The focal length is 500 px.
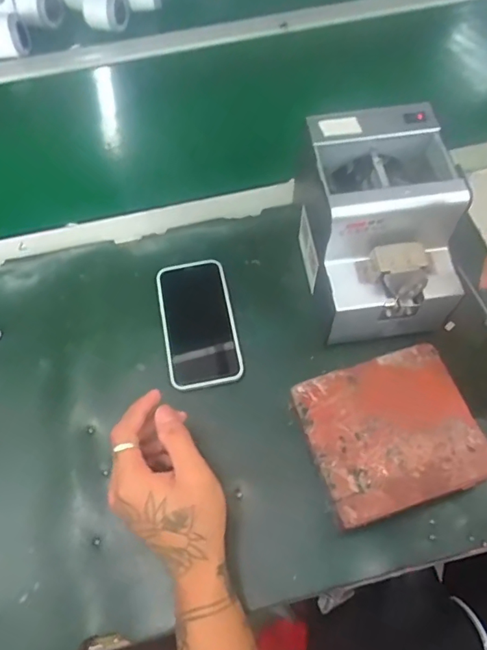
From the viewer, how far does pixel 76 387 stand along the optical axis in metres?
0.510

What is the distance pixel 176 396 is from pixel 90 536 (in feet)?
0.480

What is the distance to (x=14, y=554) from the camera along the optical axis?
1.442 ft

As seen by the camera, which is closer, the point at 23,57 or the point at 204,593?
the point at 204,593

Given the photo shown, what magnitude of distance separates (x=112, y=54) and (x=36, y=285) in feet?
1.438

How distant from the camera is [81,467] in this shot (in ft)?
1.545

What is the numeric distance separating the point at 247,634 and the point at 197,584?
0.052 metres

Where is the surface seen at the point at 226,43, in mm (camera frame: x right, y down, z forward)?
(-26, -445, 788)

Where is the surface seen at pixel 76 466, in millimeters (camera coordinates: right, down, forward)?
(-158, 134, 471)

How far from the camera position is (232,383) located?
1.646 ft

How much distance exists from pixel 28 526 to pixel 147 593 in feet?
0.407

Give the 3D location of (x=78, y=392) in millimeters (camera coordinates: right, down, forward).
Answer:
(-168, 69, 507)

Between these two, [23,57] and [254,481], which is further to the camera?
[23,57]

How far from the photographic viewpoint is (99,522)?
1.472 ft

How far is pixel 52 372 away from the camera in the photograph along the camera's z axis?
51.6cm

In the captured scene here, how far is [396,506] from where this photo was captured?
0.411m

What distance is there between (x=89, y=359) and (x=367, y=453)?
0.963 ft

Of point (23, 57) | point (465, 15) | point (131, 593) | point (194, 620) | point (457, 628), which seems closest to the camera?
point (194, 620)

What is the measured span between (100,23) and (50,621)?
2.562 ft

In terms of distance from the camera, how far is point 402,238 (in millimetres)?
455

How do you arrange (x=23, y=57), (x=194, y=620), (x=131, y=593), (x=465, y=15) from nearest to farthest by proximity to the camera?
(x=194, y=620) → (x=131, y=593) → (x=23, y=57) → (x=465, y=15)

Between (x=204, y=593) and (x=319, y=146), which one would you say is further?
(x=319, y=146)

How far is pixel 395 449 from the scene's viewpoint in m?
0.428
